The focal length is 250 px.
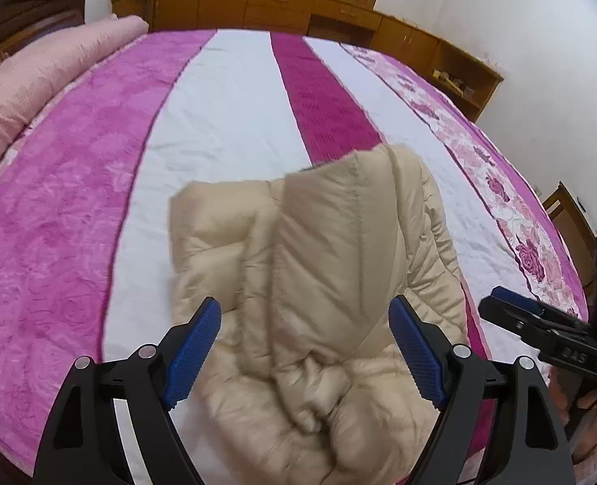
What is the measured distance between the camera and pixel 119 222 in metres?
0.267

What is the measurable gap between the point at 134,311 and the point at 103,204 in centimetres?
17.4

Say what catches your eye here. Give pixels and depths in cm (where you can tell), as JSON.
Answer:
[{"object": "pink bolster", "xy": [40, 78]}, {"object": "beige puffer jacket", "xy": [318, 278], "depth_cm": 14.0}]

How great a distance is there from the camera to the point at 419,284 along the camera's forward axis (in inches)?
7.19

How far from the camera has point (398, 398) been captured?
0.455 ft

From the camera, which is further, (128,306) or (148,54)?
(148,54)

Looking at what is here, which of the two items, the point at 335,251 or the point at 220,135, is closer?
the point at 335,251

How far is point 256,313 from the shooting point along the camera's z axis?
0.151m

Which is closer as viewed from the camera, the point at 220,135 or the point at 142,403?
the point at 142,403

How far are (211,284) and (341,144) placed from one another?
0.383 metres

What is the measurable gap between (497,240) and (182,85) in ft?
2.582

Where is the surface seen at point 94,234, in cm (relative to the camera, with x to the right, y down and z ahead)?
(-26.6, -0.8, 24.9)

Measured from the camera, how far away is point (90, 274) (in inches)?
8.66

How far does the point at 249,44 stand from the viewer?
78.0 centimetres

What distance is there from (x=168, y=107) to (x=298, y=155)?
0.995 ft

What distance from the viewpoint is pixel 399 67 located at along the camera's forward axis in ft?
3.523

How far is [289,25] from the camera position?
1.441m

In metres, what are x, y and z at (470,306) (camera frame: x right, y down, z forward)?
(0.252, 0.096, 0.299)
